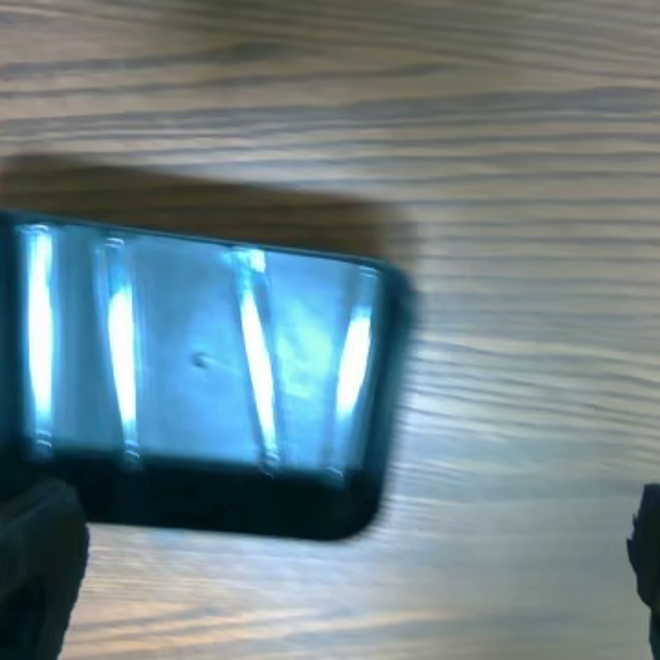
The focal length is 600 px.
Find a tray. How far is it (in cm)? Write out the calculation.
Pixel: (186, 374)
Edges: (154, 527), (185, 236)
Size in the image = √((185 - 154)² + (527 - 236)²) = 293 px
Physical size ≈ 13.6 cm
Distance = focal length · physical size / size in the image = 600 · 13.6 / 293 = 27.8 cm
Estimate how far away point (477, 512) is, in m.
0.322
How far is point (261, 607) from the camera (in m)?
0.327
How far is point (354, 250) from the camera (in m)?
0.277
